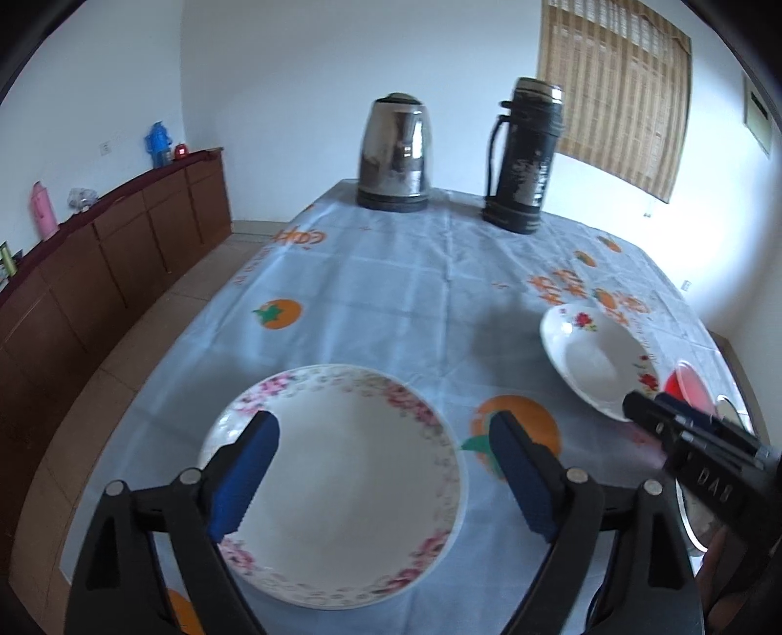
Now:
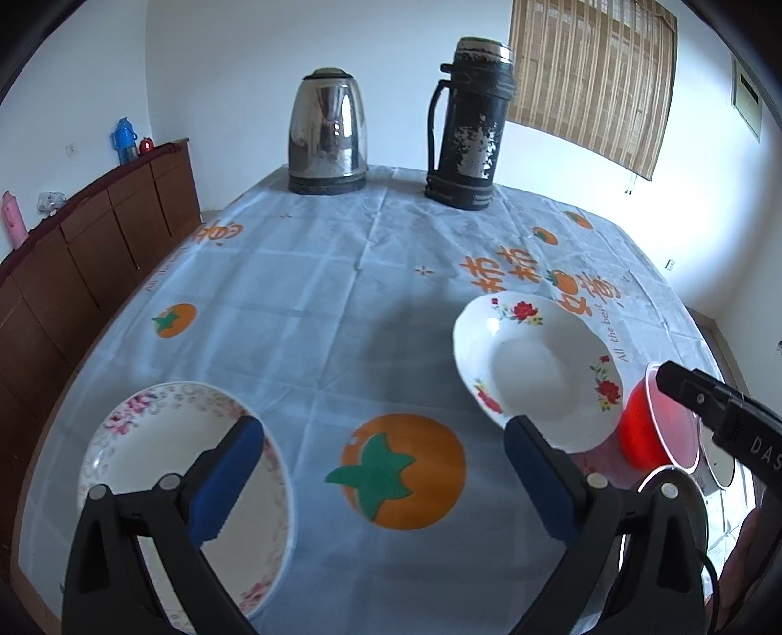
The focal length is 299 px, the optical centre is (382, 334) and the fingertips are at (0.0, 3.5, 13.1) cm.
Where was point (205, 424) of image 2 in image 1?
[352, 404]
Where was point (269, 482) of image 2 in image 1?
[427, 446]
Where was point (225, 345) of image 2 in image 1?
[344, 338]
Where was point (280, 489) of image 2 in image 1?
[445, 449]
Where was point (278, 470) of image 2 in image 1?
[442, 434]
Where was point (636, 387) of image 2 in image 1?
[667, 380]
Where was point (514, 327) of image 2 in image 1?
[577, 332]
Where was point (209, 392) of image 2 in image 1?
[361, 374]
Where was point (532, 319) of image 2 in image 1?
[588, 327]
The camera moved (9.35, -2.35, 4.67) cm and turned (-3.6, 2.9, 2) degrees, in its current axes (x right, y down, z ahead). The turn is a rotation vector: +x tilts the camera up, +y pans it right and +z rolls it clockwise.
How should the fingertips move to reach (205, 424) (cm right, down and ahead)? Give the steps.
Match in image 1: (352, 404)
Lens distortion: too large to triangulate
Estimated depth ~ 18.5 cm
Right of the camera ~ -13.0 cm
Down from the camera ~ 6.7 cm
From the fingertips = (right, down, depth) - fingertips = (-13.0, 6.7, 18.5) - (0.0, 3.5, 13.1) = (-13.0, 3.2, 5.4) cm
Between the fingers? no
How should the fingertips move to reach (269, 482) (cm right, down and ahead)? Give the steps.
Match in image 1: (427, 446)
Lens distortion: too large to triangulate
Estimated depth ~ 16.3 cm
Right of the camera ~ -7.2 cm
Down from the camera ~ 9.4 cm
From the fingertips = (right, down, depth) - fingertips = (-7.2, 9.4, 16.3) - (0.0, 3.5, 13.1) = (-7.2, 5.9, 3.2) cm
Between the fingers? no
